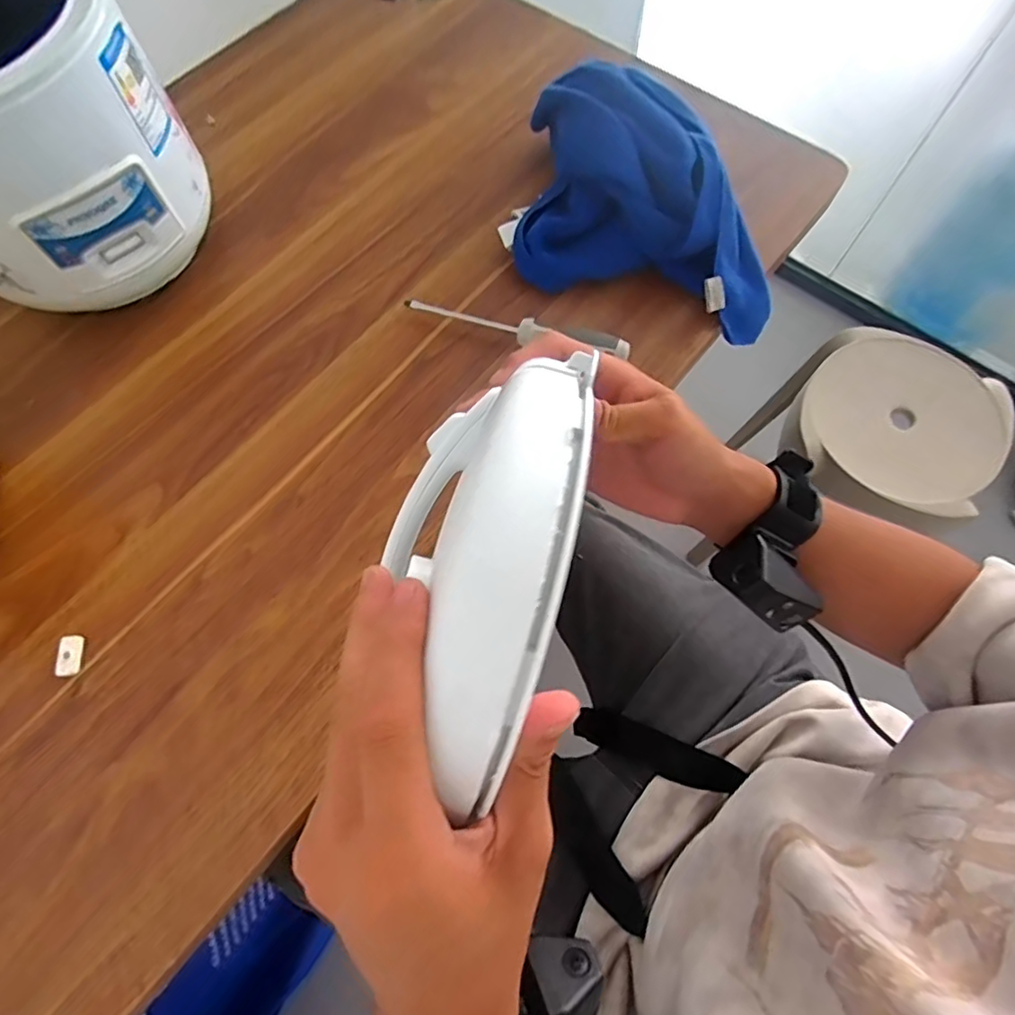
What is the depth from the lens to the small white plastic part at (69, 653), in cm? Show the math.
Edges: (74, 634), (66, 678)
Real size parallel to the image plane ≈ 3.0 cm
Apparent size = √((74 − 66)² + (678 − 634)²) = 45 px
Focal length ≈ 570 px
Distance from the camera = focal length × real size / apparent size = 570 × 3.0 / 45 = 38.0 cm
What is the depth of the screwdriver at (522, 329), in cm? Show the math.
Edges: (408, 308), (628, 343)
Real size parallel to the image plane ≈ 18.1 cm
Apparent size = √((628 − 408)² + (343 − 308)²) = 223 px
Distance from the camera = focal length × real size / apparent size = 570 × 18.1 / 223 = 46.3 cm
